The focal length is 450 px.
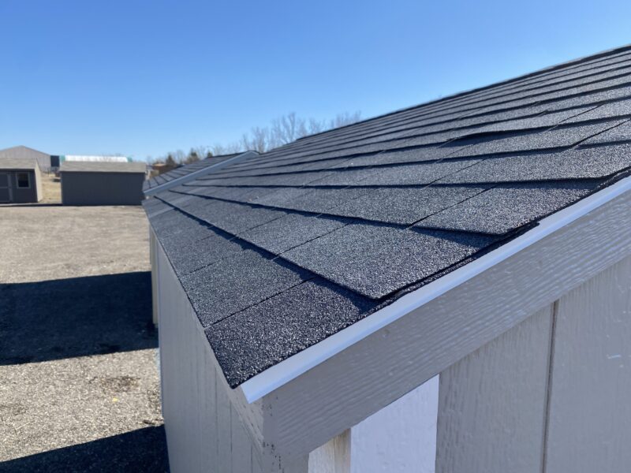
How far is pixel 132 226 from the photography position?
2327 centimetres

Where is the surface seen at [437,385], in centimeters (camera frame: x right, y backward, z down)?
(28, -105, 34)

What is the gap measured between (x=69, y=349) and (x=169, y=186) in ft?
12.1

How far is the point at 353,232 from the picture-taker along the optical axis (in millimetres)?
1592

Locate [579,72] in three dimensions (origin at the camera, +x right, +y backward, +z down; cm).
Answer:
(223, -383, -139)

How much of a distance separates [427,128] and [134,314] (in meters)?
8.32

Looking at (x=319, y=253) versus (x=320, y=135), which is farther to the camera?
(x=320, y=135)

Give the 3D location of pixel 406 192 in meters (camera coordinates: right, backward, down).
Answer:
(0.39, -1.92, -0.19)

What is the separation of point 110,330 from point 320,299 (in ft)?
29.8

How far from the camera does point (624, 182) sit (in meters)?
1.12

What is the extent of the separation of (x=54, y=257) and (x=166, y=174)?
5.14 meters

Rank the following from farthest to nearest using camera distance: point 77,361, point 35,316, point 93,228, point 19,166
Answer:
point 19,166 → point 93,228 → point 35,316 → point 77,361

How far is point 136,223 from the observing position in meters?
24.4

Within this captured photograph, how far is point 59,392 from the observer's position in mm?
6500

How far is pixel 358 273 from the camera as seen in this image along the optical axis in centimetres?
116

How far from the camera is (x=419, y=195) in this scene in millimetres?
1808

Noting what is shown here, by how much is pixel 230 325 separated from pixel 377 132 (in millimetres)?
4241

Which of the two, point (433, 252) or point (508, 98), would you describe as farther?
point (508, 98)

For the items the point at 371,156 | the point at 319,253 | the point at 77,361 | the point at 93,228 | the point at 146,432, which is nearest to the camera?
the point at 319,253

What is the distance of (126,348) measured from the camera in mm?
8164

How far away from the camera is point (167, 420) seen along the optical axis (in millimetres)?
5348

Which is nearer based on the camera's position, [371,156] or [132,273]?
[371,156]

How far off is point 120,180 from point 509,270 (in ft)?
121
